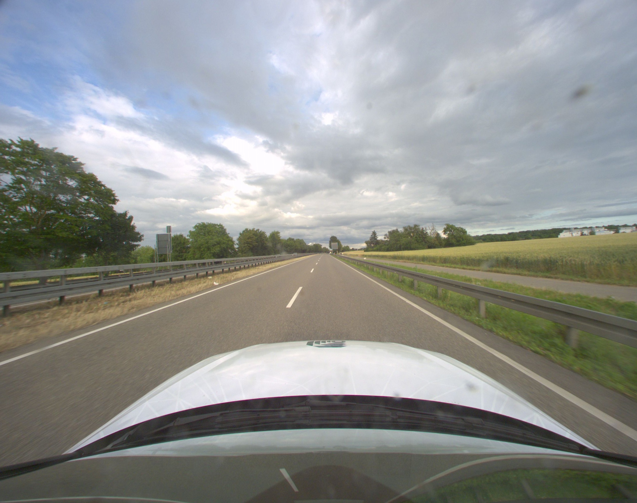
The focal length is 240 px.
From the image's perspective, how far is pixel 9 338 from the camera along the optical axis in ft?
14.0

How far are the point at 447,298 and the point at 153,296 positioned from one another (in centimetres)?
1012

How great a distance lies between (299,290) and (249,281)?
459cm

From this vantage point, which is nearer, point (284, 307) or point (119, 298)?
point (284, 307)

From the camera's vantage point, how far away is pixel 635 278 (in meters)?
9.08

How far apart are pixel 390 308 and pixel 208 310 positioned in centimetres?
487

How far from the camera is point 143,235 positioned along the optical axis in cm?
2630

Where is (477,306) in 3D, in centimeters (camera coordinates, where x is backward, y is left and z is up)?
(-571, -370, -134)

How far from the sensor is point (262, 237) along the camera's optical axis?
7661 centimetres

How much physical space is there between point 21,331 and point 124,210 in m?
23.8

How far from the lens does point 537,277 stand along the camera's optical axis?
1194 cm

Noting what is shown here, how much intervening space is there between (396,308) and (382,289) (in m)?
3.15

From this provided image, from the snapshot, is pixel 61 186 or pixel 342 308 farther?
pixel 61 186

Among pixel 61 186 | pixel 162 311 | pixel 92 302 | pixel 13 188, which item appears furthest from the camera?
pixel 61 186

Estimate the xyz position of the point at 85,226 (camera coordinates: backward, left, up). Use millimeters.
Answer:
(-19172, 19082, 1878)

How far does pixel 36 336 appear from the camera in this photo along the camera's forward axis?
4469mm

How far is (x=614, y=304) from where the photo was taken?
244 inches

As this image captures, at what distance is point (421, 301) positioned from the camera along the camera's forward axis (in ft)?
23.1

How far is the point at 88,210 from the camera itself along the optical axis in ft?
63.1

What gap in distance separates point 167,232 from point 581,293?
3623 centimetres

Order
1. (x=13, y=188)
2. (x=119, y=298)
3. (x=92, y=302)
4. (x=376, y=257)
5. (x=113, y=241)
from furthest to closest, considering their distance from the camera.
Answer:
(x=376, y=257), (x=113, y=241), (x=13, y=188), (x=119, y=298), (x=92, y=302)

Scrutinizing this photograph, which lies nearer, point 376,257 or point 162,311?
point 162,311

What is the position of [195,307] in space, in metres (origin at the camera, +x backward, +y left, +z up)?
(-6.74, 3.61, -1.61)
